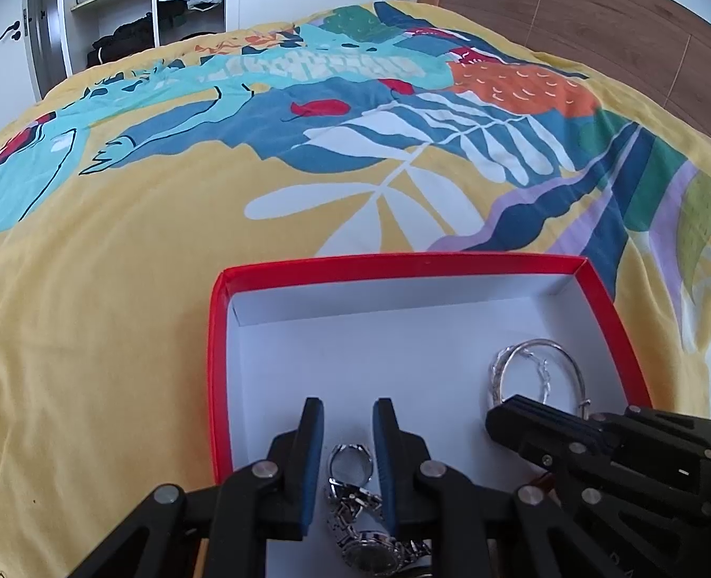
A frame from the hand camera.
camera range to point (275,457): 3.2 inches
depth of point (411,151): 9.8 inches
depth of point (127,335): 5.2 inches
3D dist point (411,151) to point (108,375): 10.2 inches
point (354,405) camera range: 5.1 inches
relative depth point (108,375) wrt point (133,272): -1.4 inches
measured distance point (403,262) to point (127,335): 5.4 inches
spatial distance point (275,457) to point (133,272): 5.5 inches
